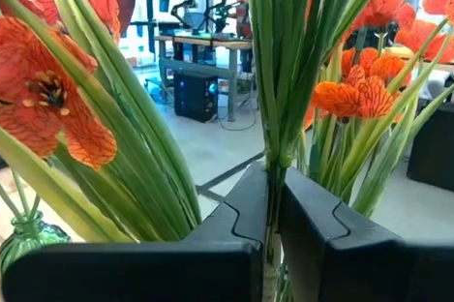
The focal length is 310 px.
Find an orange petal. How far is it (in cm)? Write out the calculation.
Pixel: (30, 123)
Endpoints: (17, 138), (41, 107)
Size in pixels = √((41 − 17)² + (138 − 107)²) = 39 px
Real size ≈ 1.1 cm
Distance from the camera = focal length × real size / size in pixels = 310 × 1.1 / 39 = 8.7 cm
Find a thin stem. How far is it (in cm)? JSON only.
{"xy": [23, 199], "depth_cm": 31.1}
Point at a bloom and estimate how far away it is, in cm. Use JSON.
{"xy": [4, 64], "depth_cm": 8.2}
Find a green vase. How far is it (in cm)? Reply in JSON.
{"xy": [34, 234], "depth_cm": 30.6}
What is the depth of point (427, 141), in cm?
222.3
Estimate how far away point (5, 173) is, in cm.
53.9
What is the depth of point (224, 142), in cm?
281.6
